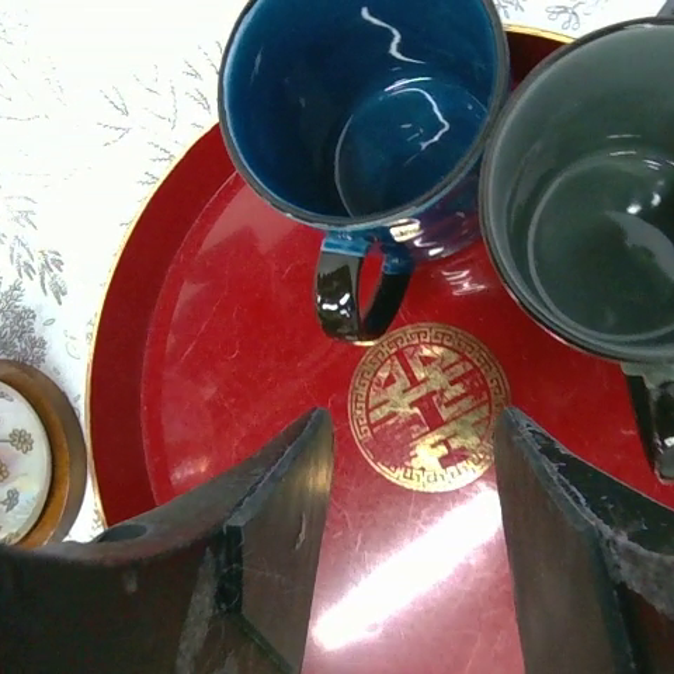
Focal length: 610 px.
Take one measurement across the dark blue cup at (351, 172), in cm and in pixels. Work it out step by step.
Physical size ~ 7.2 cm
Endpoints: (239, 172), (475, 172)
Apparent size = 475 - 239 = 236 px
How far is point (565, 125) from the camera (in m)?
0.188
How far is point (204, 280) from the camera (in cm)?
28.1
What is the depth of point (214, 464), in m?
0.277
